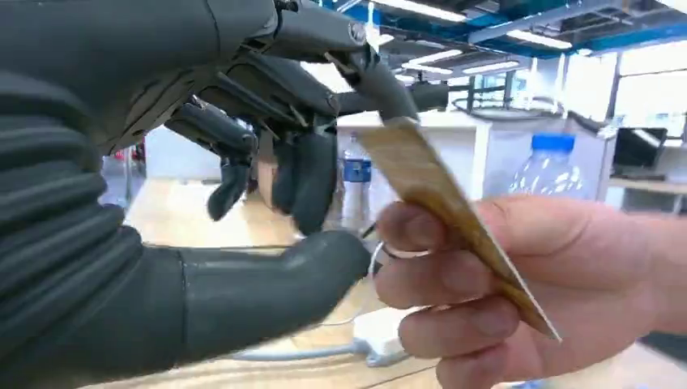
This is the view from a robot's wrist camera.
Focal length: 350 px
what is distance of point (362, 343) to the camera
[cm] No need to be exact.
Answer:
33 cm
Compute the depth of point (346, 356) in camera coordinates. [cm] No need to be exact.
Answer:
33 cm
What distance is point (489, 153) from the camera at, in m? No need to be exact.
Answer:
0.30 m
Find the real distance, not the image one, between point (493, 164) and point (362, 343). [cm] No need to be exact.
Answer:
20 cm
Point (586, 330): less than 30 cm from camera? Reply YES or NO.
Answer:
YES
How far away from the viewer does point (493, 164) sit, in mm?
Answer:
295 mm
